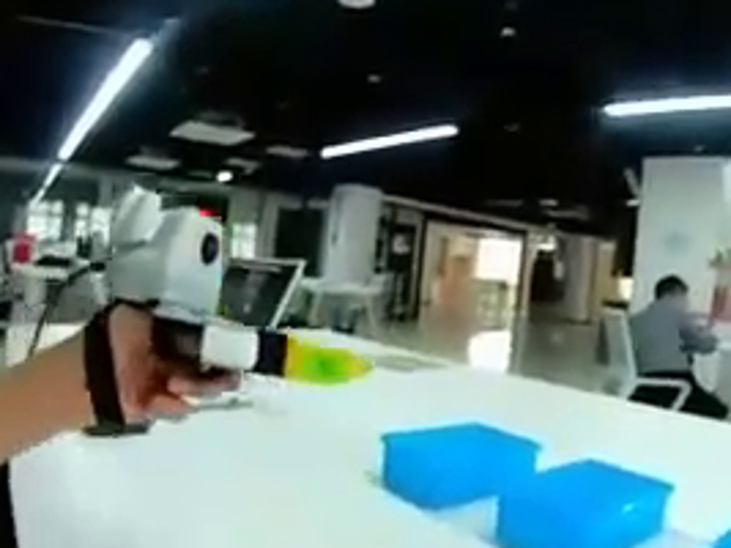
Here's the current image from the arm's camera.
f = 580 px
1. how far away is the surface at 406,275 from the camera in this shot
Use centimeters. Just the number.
500.9
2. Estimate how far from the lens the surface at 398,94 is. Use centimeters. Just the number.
485.4
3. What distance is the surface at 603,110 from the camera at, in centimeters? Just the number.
423.1
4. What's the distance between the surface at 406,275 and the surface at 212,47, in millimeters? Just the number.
2536
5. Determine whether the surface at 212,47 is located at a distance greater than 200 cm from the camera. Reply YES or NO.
YES.
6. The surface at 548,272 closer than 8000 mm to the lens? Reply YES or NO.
YES.
